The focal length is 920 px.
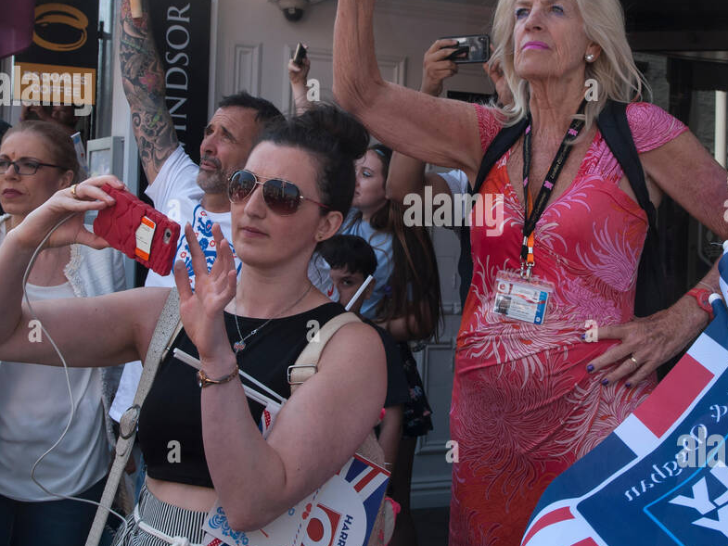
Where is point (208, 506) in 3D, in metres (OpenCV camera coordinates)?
(-0.31, 0.47, 1.92)

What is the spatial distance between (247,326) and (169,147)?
6.03 feet

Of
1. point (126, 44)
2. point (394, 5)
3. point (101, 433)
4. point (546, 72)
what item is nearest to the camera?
point (546, 72)

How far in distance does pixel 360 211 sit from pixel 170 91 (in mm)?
2447

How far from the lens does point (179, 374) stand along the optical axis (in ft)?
6.57

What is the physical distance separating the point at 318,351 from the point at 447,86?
4936 mm

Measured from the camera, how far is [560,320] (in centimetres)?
222

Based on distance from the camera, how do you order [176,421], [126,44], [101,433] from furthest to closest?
1. [126,44]
2. [101,433]
3. [176,421]

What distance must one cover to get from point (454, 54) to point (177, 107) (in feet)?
12.5

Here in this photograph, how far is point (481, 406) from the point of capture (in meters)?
2.34

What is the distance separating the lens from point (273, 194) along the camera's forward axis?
6.83 ft

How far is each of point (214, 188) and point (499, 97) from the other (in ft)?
3.66

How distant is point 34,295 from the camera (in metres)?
2.99

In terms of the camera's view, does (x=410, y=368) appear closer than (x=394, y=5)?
Yes

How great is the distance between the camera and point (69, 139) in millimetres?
3354

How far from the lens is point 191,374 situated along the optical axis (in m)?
1.99

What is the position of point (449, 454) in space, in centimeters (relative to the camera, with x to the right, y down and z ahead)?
(23, 49, 250)

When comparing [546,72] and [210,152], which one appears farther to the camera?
[210,152]

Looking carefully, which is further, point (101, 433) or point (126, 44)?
point (126, 44)

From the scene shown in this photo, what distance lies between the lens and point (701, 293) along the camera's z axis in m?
2.29

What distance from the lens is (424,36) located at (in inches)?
273

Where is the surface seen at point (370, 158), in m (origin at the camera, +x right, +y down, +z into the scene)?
(0.03, -0.56, 4.48)

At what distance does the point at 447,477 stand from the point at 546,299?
460cm
